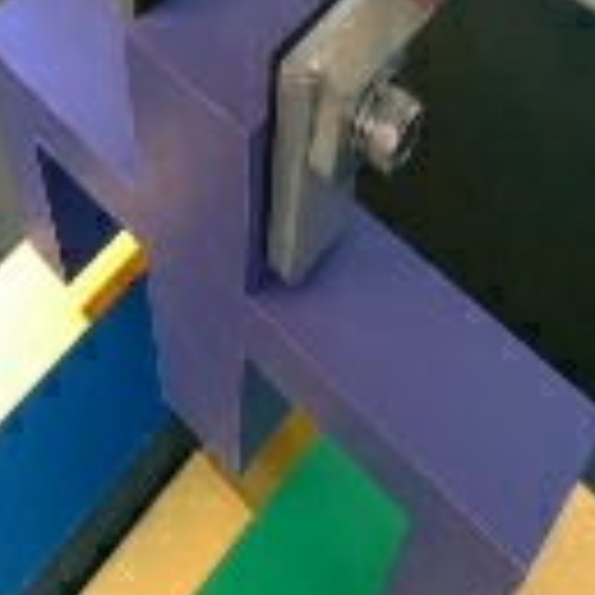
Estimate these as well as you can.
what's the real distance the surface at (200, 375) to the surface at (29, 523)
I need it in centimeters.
6.2 cm
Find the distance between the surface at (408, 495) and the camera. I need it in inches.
5.8 in
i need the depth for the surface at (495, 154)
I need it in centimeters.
30.8 cm
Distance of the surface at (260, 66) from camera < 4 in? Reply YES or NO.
NO
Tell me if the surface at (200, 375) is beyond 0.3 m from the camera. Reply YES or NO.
NO
